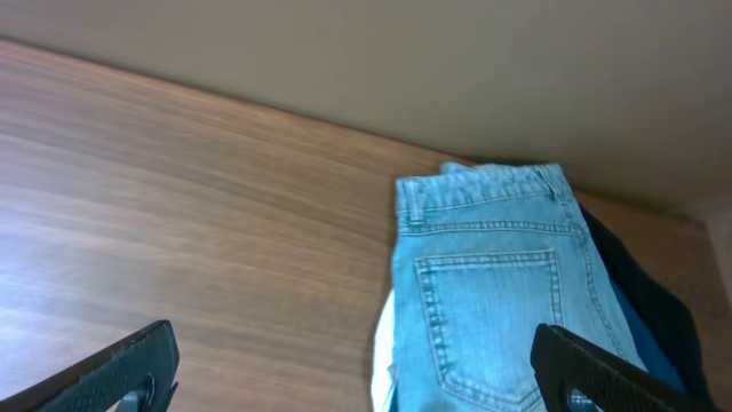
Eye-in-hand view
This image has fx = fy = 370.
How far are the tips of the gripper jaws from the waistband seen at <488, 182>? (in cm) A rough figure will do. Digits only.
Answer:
32
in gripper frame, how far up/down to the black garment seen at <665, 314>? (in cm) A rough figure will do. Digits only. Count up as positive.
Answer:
-19
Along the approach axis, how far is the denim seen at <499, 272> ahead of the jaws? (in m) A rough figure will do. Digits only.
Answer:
0.20
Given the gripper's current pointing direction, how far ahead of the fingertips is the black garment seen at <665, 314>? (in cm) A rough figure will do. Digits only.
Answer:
23
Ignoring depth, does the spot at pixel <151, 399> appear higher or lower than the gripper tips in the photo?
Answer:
lower
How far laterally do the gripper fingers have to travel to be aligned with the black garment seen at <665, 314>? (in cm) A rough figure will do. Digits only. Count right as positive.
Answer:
31
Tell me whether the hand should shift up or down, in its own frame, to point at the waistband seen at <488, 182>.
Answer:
down
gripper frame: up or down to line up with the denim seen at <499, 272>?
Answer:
down
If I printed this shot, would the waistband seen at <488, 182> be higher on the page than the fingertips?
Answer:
yes
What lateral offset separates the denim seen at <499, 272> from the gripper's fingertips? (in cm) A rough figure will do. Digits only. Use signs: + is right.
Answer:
12
